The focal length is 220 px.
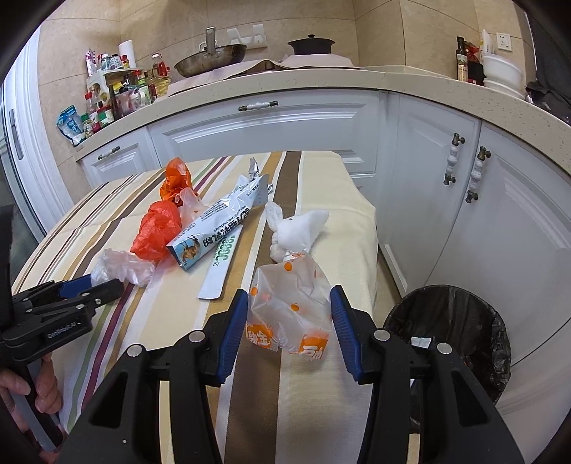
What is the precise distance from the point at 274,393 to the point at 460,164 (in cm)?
49.4

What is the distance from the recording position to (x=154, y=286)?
0.590ft

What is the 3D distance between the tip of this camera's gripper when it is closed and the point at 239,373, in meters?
0.06

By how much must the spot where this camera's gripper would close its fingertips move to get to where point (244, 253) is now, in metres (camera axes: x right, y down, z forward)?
(-0.042, -0.024, 0.074)

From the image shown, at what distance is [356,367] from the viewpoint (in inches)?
2.61

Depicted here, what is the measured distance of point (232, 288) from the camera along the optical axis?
174 mm

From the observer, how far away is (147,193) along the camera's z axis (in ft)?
1.16

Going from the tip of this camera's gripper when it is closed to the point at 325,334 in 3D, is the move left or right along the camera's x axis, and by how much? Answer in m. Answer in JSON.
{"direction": "right", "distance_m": 0.018}

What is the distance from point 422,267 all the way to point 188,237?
0.62 metres

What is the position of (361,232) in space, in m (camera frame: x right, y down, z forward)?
(0.073, -0.008, 0.211)

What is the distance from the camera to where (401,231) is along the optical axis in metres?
0.68

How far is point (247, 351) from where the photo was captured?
132 millimetres

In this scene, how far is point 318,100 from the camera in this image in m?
0.56

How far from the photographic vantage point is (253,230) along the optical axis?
22.9 centimetres

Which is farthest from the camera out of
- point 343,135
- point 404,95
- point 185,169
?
point 343,135

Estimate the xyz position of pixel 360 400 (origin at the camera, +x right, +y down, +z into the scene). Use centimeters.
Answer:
(4.2, 9.4, 9.8)

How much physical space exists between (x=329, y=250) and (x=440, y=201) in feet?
1.39

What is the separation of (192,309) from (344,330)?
4.94 inches

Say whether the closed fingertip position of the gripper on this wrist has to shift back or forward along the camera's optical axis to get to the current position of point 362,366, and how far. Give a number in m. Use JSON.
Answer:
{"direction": "back", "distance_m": 0.064}

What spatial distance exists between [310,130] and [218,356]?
0.69 meters

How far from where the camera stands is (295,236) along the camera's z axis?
16.8 centimetres

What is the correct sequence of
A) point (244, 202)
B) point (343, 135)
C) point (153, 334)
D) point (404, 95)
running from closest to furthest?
1. point (153, 334)
2. point (244, 202)
3. point (404, 95)
4. point (343, 135)

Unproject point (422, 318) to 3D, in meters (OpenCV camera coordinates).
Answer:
(0.263, 0.155, 0.352)

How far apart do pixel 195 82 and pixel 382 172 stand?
0.77m

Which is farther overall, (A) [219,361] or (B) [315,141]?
(B) [315,141]

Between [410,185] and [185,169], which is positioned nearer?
[185,169]

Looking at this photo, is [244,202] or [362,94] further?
[362,94]
